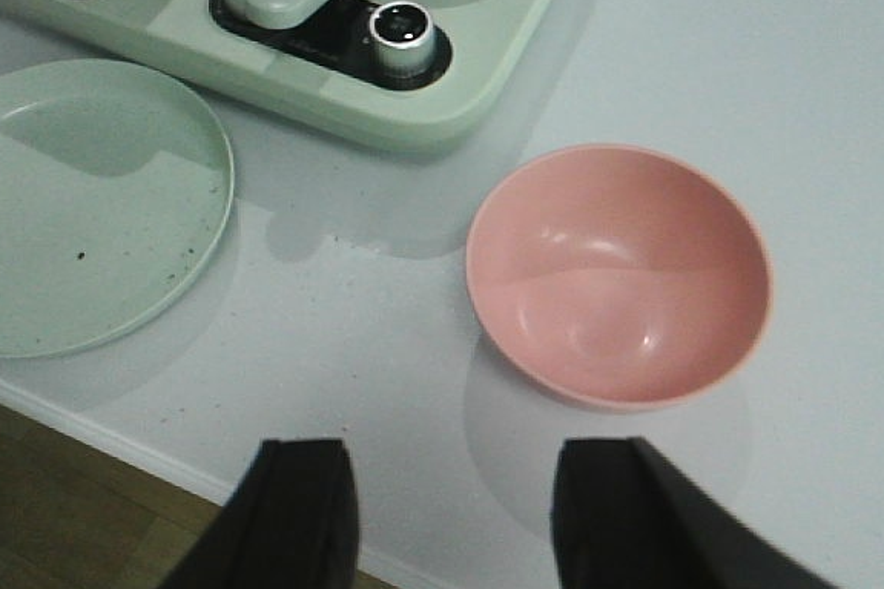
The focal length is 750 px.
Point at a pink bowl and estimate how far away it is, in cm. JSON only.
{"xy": [617, 270], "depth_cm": 38.3}
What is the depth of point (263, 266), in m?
0.396
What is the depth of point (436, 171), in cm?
42.6
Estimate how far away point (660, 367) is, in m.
0.352
